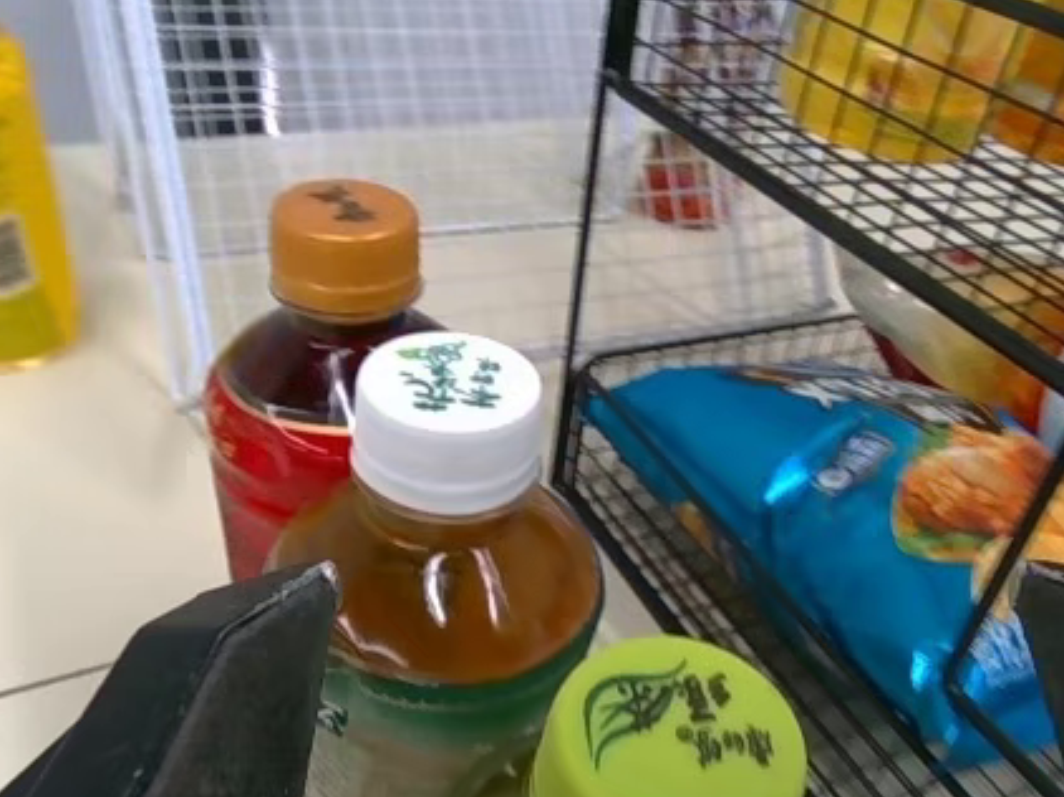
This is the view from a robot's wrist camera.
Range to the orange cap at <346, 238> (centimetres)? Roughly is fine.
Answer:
~19 cm
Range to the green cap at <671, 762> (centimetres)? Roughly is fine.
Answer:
~11 cm
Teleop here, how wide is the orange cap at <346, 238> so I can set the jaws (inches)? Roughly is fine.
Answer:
~1 in
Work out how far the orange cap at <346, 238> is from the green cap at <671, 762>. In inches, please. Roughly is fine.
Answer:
~5 in
